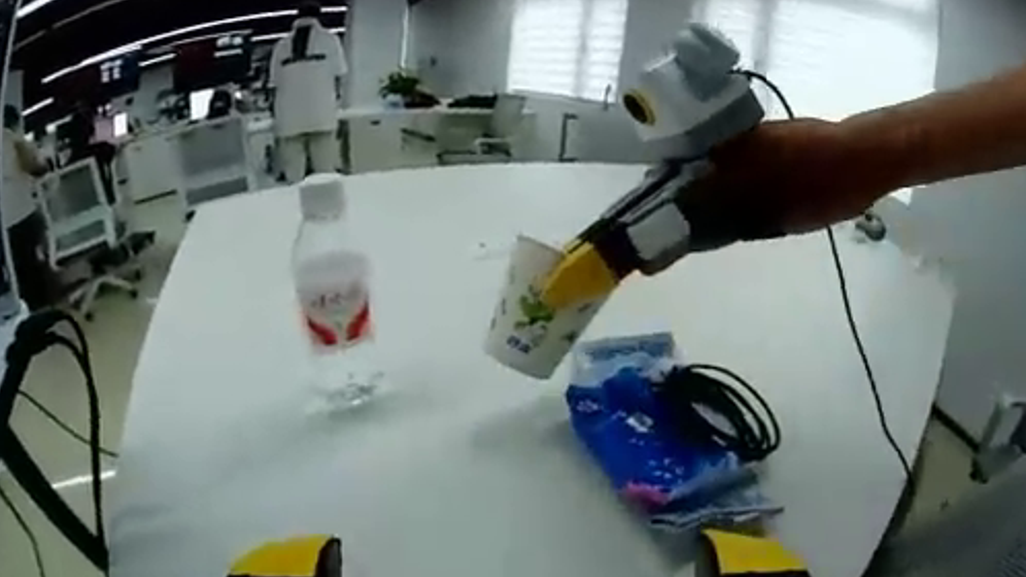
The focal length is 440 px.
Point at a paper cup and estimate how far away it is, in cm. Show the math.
Position in the image: (532, 336)
Endpoints: (504, 293), (581, 332)
Apparent size = sqrt((581 - 504)^2 + (332 - 293)^2) = 86 px
True size: about 5.5 cm
Depth = focal length * true size / apparent size = 440 * 5.5 / 86 = 28.1 cm
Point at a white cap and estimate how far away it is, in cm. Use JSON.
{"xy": [322, 188], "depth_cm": 24.2}
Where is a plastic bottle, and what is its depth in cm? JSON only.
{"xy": [330, 268], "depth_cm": 26.2}
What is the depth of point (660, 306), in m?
0.525
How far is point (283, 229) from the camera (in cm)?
64.8
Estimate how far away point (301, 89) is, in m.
2.062
